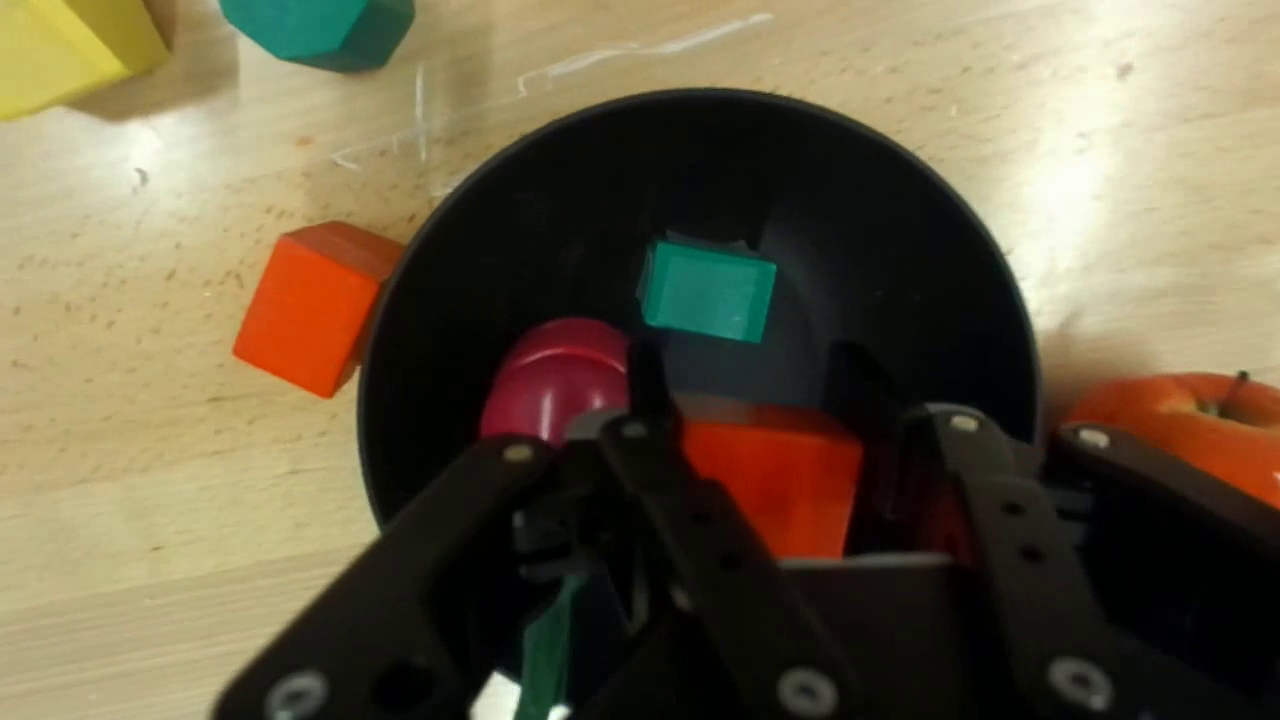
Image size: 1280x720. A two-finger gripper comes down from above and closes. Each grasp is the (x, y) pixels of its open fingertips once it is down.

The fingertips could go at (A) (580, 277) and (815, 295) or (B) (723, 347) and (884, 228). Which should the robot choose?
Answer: A

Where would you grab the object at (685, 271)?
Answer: [[686, 344], [715, 203]]

